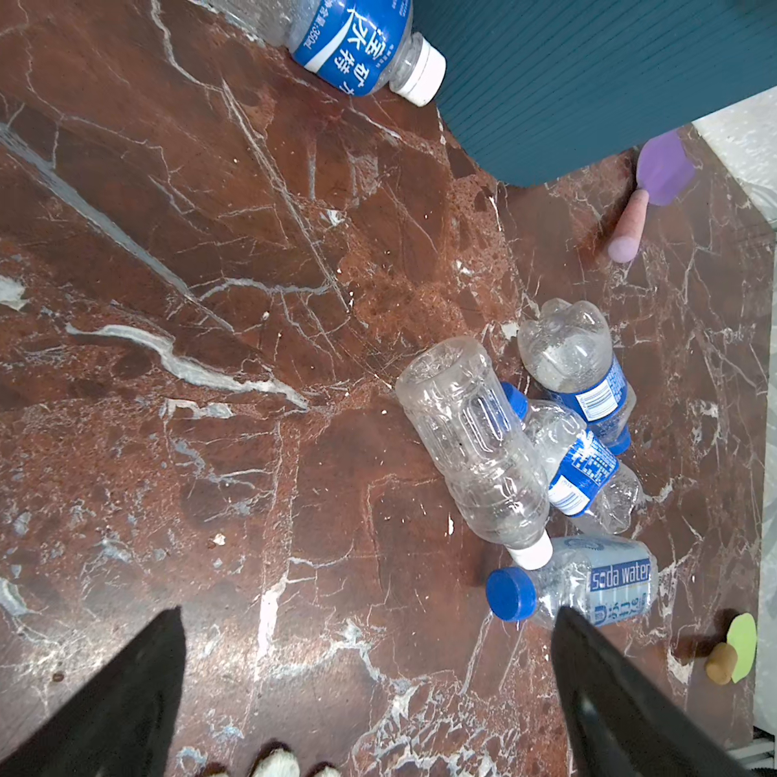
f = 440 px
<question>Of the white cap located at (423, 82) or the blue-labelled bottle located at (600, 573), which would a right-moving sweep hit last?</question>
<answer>the blue-labelled bottle</answer>
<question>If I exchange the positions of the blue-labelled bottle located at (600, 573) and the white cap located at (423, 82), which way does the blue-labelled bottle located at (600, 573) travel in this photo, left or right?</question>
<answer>left</answer>
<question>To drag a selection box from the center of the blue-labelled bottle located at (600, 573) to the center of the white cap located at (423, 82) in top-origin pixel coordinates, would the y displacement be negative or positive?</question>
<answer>negative</answer>
